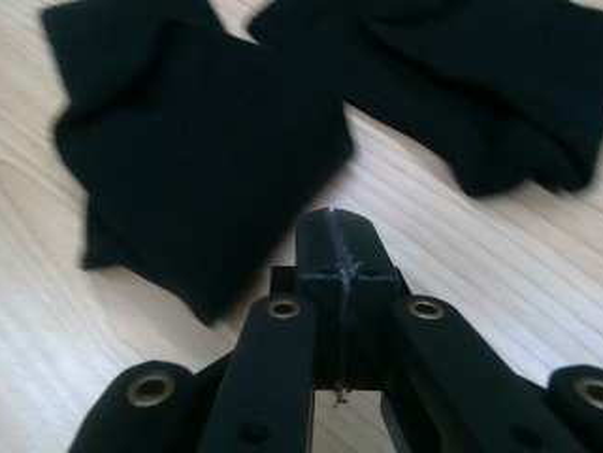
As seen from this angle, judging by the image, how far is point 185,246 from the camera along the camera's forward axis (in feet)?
0.437

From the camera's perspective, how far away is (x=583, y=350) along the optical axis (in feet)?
0.421

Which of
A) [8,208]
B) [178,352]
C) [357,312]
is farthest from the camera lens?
[8,208]

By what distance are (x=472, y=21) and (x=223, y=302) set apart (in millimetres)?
151

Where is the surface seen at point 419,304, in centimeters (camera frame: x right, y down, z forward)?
(2.1, 1.4, 7.5)

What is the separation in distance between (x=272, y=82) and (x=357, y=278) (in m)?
0.108

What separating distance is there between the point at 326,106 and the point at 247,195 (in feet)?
0.155

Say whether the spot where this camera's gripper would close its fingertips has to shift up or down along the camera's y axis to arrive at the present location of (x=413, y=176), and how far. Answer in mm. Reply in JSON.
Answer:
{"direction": "up", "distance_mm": 25}

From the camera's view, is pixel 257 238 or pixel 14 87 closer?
pixel 257 238

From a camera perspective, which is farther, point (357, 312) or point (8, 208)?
point (8, 208)

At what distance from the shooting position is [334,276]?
0.078m

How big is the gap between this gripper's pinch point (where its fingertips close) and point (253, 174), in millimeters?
44

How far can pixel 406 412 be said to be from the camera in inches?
2.76

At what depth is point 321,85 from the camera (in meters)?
0.158

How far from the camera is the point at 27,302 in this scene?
0.431ft

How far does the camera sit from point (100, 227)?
0.139 m

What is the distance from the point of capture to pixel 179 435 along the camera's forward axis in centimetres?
5.0

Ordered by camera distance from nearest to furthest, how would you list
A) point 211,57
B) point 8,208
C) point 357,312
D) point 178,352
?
point 357,312 → point 178,352 → point 8,208 → point 211,57

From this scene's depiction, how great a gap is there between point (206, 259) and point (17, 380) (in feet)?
0.219

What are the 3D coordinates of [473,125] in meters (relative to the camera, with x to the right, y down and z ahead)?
(0.064, -0.038, 0.155)

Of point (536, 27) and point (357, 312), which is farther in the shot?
point (536, 27)

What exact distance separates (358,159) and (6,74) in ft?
0.511

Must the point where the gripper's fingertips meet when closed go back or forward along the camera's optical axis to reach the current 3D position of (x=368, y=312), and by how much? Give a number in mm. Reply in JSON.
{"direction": "back", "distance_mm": 33}

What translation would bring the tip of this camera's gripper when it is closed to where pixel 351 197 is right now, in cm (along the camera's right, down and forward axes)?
(1.3, -1.7, 3.7)

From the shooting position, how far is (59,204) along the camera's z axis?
0.146m

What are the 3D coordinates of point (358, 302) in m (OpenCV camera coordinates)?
(0.011, 0.015, 0.079)

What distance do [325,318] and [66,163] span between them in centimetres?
12.3
